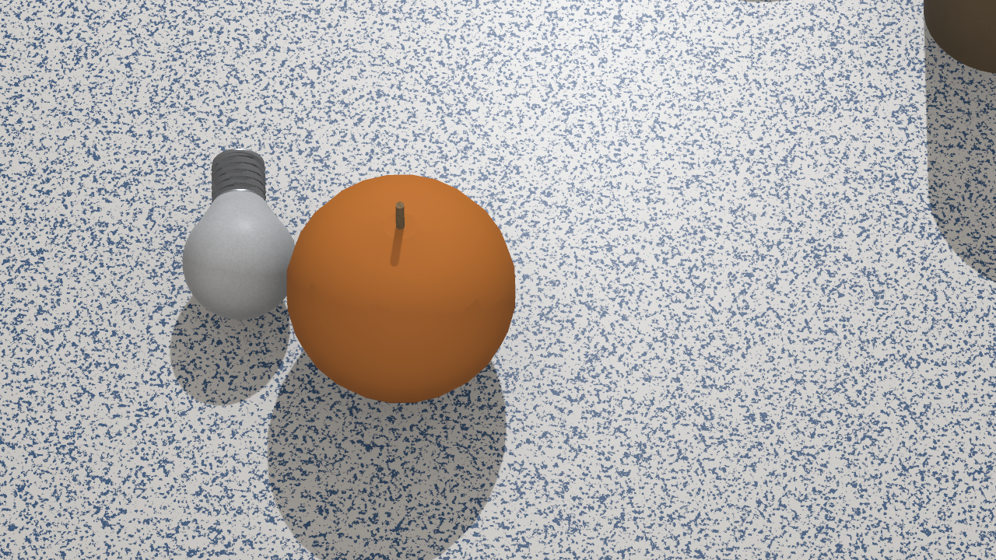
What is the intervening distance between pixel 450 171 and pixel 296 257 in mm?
93

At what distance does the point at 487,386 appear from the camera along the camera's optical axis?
1.00 m

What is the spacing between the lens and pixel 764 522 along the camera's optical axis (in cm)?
97.8

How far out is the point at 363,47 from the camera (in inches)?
42.54

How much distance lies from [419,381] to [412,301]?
1.06 inches

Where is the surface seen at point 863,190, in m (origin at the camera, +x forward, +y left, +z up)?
(1.050, -0.116, 0.028)

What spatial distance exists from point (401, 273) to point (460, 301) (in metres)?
0.02

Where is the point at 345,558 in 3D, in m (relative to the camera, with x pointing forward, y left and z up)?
(0.969, 0.044, -0.081)

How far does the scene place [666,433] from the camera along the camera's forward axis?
99.5cm

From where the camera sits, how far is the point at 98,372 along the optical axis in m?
1.00

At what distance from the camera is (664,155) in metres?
1.06

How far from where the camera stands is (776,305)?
102.3cm

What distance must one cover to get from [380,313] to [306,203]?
0.10m

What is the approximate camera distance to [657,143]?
105.9 cm

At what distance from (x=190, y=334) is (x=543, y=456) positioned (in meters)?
0.12

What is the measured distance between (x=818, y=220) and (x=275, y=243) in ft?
0.57

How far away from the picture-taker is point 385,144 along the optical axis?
3.470 ft

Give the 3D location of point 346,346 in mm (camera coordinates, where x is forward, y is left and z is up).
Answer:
(961, 44, -19)
